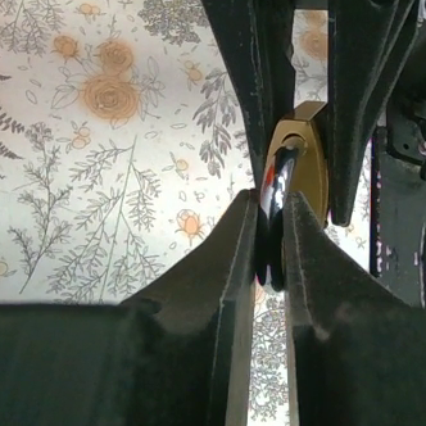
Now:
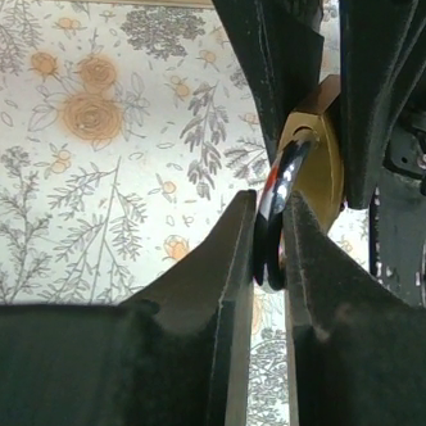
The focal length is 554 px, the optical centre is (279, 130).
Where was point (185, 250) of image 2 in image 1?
[195, 228]
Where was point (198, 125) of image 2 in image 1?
[209, 107]
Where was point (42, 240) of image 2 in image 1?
[64, 210]
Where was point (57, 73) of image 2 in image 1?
[78, 56]
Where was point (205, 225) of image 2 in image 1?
[215, 203]
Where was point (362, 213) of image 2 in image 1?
[363, 195]
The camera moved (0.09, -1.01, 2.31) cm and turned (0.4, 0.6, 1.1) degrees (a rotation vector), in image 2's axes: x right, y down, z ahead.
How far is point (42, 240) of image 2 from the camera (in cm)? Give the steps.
In image 1: (64, 210)
Lens distortion: small
With the camera's turn undone = (64, 210) rotated by (-0.4, -0.6, -1.1) degrees = (59, 218)
Disparity in y = 218 - 240 = -22 px
Pixels from centre = 218 - 130 = 88 px
Depth = (focal length · move down - pixels from centre · move ahead) / disparity = (554 · (-1.01) - 88 · 2.31) / (-22) = (-559.54 - 203.28) / (-22) = -762.82 / (-22) = 34.7 cm
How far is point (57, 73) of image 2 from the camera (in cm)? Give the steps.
In image 1: (78, 56)
Lens distortion: small
With the camera's turn undone = (78, 56) rotated by (-0.4, -0.6, -1.1) degrees = (70, 64)
Disparity in x = 70 - 57 = 13 px
Pixels from centre = 70 - 279 = -209 px
Depth = (focal length · move right - pixels from centre · move ahead) / disparity = (554 · 0.09 - (-209) · 2.31) / 13 = (49.86 - (-482.79)) / 13 = 532.65 / 13 = 41.0 cm
